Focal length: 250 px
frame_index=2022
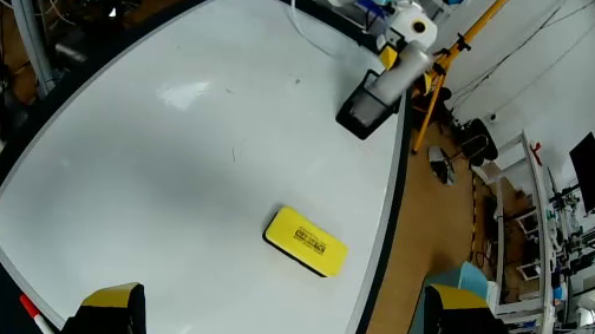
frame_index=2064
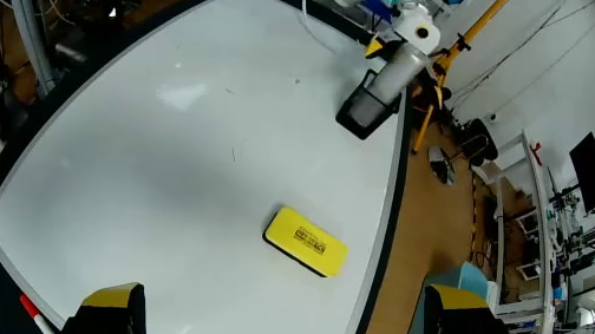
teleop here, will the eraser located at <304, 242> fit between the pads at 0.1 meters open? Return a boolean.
true
